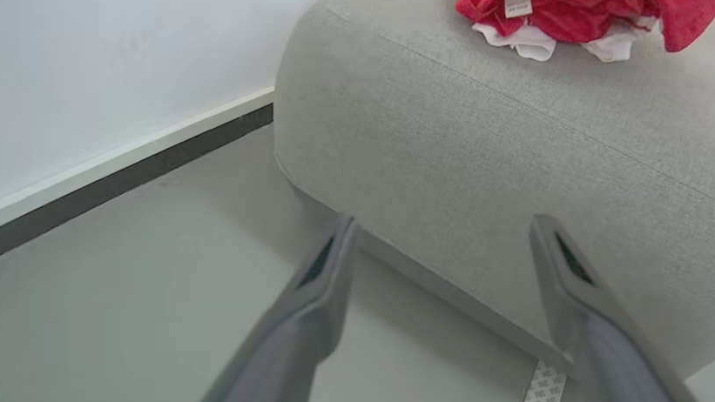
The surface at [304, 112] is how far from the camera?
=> around 48 cm
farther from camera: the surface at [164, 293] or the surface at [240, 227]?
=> the surface at [240, 227]
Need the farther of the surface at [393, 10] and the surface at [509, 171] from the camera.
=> the surface at [393, 10]
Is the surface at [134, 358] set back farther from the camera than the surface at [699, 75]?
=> yes
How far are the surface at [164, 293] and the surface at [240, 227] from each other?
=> around 13 cm
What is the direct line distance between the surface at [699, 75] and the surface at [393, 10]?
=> around 33 cm
